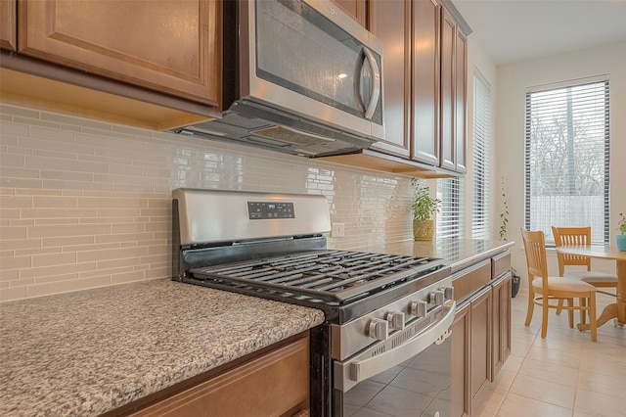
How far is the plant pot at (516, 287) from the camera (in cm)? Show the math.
Endpoints: (515, 275), (515, 297)
Real size ~ 27.4 cm
Size in pixels = 297 - 275 = 22 px
Focal length ~ 370 px
Depth = focal length * real size / size in pixels = 370 * 27.4 / 22 = 460.8 cm
